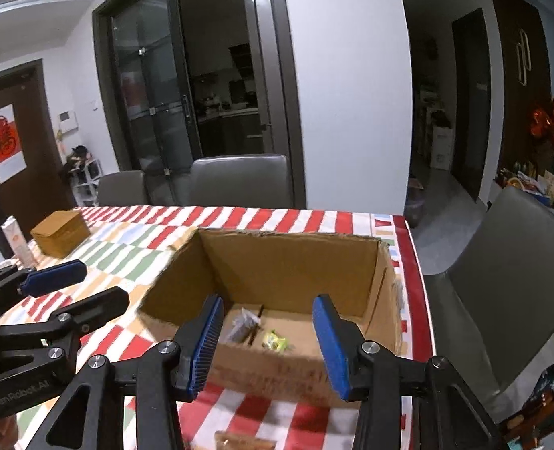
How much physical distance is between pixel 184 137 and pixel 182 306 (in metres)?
1.62

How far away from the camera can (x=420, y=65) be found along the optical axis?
2.83 metres

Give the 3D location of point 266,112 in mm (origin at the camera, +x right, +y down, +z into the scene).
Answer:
(-61, -741, 1513)

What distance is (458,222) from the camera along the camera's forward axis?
69.04 inches

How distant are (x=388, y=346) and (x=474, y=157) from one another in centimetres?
301.2

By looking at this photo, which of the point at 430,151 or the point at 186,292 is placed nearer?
the point at 186,292

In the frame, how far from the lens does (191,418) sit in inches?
8.74

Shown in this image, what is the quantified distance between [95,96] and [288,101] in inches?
65.40

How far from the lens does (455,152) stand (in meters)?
2.58

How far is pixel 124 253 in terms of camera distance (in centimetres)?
55.1

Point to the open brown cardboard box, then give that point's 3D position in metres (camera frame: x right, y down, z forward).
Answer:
(288, 262), at (0.014, 0.046, 0.300)

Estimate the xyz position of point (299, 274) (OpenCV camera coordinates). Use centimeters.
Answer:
(2.9, 6.3, 30.7)

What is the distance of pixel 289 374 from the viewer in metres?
0.17

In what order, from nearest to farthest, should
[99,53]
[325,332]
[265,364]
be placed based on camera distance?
[325,332] → [265,364] → [99,53]

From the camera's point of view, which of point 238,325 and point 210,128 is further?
point 210,128

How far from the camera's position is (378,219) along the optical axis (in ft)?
1.86

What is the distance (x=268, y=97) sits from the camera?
1418 mm
